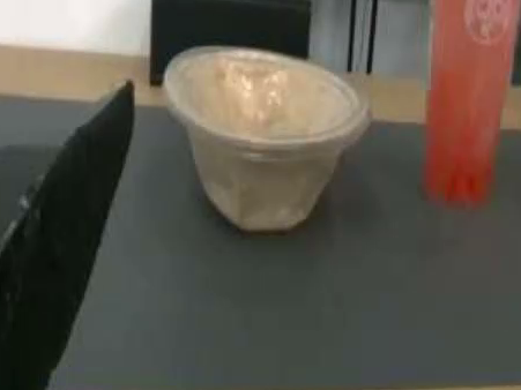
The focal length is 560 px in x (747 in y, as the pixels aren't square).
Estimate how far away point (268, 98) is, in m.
0.499
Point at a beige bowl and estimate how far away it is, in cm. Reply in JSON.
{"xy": [281, 144], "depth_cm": 32.9}
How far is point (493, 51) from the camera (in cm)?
43.9
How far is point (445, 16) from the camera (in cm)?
44.6
